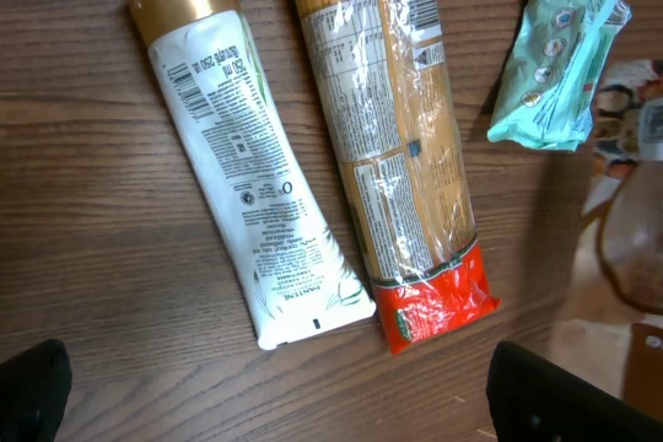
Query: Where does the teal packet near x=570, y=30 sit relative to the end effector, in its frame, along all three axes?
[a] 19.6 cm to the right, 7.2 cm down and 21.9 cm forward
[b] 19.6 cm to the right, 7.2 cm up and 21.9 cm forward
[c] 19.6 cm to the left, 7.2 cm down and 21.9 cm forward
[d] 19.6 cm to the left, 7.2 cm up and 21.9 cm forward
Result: [b]
